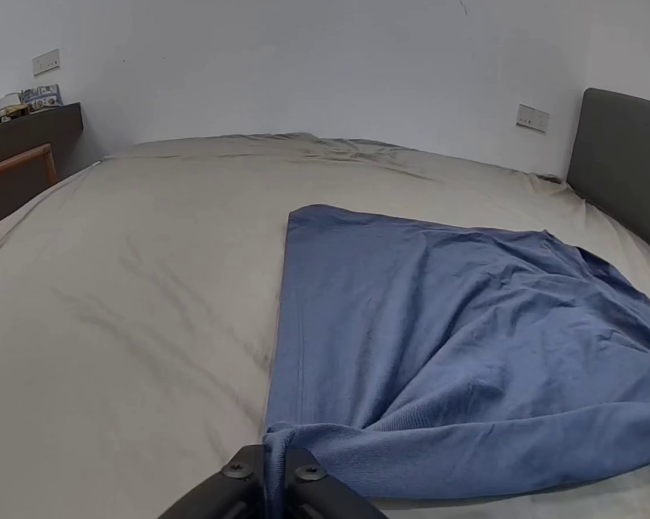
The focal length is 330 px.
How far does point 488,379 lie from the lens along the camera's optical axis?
0.748 feet

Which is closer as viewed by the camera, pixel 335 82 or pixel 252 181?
pixel 252 181

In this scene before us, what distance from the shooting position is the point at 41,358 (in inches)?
8.91

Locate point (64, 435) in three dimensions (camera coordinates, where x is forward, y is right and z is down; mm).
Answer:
(169, -195, 129)

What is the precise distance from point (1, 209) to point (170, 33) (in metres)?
0.933

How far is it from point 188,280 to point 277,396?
19.7cm

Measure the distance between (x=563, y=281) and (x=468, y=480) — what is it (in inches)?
14.06

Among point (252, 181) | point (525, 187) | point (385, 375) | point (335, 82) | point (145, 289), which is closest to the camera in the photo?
point (385, 375)

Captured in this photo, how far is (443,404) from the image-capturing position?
203mm

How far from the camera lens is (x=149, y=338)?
271 mm

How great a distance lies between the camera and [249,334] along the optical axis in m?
0.292

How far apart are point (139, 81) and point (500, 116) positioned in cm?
151.8

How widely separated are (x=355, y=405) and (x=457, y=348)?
108mm

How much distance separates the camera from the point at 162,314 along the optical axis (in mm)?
303

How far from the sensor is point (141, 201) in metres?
0.587

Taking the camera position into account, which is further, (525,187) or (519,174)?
(519,174)

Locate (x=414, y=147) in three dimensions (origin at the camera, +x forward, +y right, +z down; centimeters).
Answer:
(131.6, 38.2, -47.5)

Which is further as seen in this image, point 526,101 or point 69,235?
point 526,101

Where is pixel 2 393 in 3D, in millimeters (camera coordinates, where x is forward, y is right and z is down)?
(180, -293, 113)

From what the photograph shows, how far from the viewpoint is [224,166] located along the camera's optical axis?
2.750 feet

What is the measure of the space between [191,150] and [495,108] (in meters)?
1.224

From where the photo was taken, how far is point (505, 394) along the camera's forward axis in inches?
8.80

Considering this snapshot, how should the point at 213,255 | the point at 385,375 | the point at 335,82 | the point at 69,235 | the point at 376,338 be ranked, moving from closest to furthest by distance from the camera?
the point at 385,375 → the point at 376,338 → the point at 213,255 → the point at 69,235 → the point at 335,82
